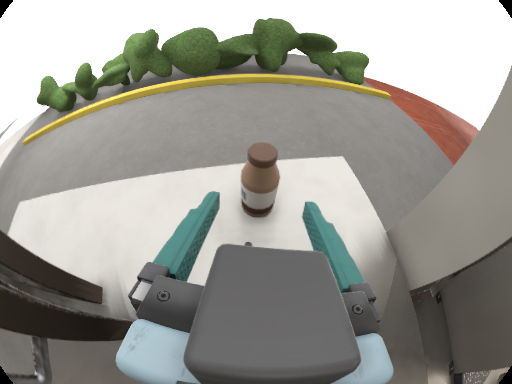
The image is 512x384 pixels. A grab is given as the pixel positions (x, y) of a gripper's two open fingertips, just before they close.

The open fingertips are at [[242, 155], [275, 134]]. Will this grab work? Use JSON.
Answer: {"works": false, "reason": "misses"}

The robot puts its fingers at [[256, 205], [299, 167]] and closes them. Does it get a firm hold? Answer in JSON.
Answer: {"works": false, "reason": "slips"}

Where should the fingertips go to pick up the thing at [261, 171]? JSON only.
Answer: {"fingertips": [[233, 185], [289, 164]]}

